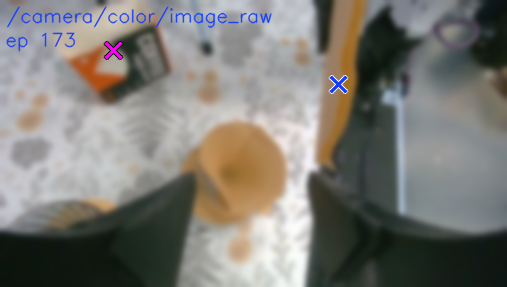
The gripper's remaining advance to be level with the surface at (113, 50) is 27.6 centimeters.
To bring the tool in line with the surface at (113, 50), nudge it left.
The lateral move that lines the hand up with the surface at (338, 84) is 3.4 centimeters right.
